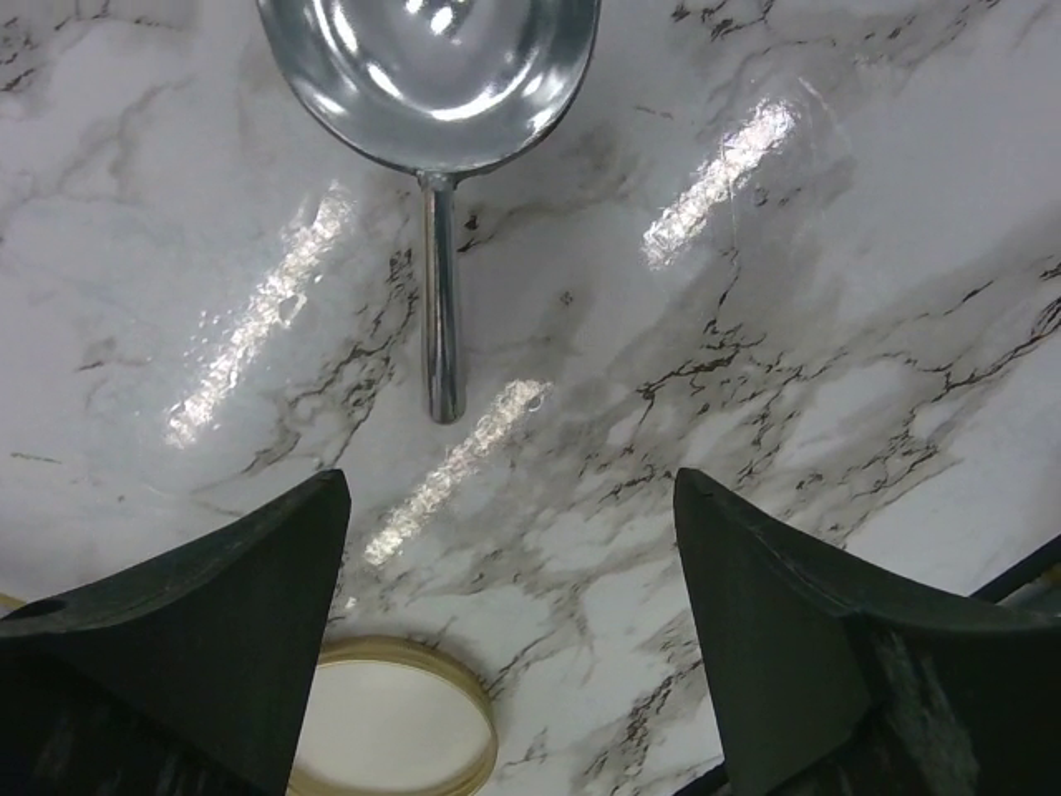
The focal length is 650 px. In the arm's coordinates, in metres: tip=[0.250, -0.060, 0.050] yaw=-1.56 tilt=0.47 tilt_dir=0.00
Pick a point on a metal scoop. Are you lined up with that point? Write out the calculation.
Metal scoop: at (435, 67)
Spot straight below the gripper: (512, 417)
Offset right in the image ≈ -0.013 m
Offset up in the image ≈ 0.088 m
Image right, in the arm's axes = (cos(yaw), sin(yaw)) = (cos(-1.56), sin(-1.56)) = (0.011, -1.000)
Image up, in the arm's axes = (-sin(yaw), cos(yaw)) = (1.000, 0.011)
Move = offset right × image right + offset up × image up = -0.013 × (0.011, -1.000) + 0.088 × (1.000, 0.011) = (0.088, 0.014) m
Goal = tip + move = (0.250, -0.060) + (0.088, 0.014) = (0.338, -0.046) m
Length of the move = √(0.088² + 0.014²) = 0.089 m
Lined up (within 0.02 m)? 0.089 ≥ 0.02, so no
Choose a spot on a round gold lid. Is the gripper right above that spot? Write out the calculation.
Round gold lid: at (390, 730)
Spot straight below the gripper: (512, 417)
Offset right in the image ≈ -0.048 m
Offset up in the image ≈ -0.125 m
Image right, in the arm's axes = (cos(yaw), sin(yaw)) = (cos(-1.56), sin(-1.56)) = (0.011, -1.000)
Image up, in the arm's axes = (-sin(yaw), cos(yaw)) = (1.000, 0.011)
Move = offset right × image right + offset up × image up = -0.048 × (0.011, -1.000) + (-0.125) × (1.000, 0.011) = (-0.126, 0.047) m
Goal = tip + move = (0.250, -0.060) + (-0.126, 0.047) = (0.124, -0.013) m
Length of the move = √((-0.126)² + 0.047²) = 0.134 m
Lined up (within 0.02 m)? 0.134 ≥ 0.02, so no
